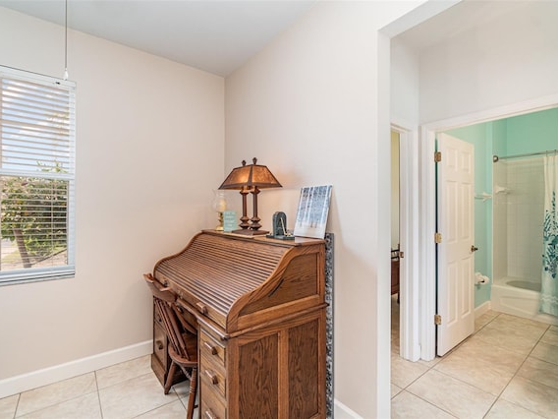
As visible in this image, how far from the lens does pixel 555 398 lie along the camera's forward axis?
189cm

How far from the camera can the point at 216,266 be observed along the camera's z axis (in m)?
1.87

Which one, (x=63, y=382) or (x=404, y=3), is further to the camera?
(x=63, y=382)

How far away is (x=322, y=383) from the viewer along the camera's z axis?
164 cm

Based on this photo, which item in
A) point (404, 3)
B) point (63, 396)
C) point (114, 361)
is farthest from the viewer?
point (114, 361)

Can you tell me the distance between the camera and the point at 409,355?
242 centimetres

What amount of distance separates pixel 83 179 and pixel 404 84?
8.99ft

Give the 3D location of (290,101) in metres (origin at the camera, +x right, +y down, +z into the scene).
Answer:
(0.09, -0.81, 2.09)

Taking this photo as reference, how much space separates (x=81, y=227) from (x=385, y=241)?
88.9 inches

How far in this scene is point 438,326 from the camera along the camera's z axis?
248 centimetres

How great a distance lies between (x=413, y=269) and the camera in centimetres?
240

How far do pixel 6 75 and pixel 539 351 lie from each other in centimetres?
489

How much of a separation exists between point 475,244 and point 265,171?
2910 mm

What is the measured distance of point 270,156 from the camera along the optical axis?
90.4 inches

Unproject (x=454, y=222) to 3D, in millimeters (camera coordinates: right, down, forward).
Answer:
(1635, 124, 2586)

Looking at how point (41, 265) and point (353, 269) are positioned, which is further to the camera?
point (41, 265)

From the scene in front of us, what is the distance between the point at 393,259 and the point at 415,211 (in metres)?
1.34

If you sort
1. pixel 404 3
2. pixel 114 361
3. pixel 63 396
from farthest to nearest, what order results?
pixel 114 361 → pixel 63 396 → pixel 404 3

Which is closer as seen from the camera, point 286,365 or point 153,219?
point 286,365

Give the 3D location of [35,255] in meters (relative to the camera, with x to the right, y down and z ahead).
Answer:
(-1.83, 0.34, 2.09)

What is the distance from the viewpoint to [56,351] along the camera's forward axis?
212 centimetres

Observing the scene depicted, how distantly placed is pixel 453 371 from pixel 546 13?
2652 mm

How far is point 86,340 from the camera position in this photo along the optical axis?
223cm
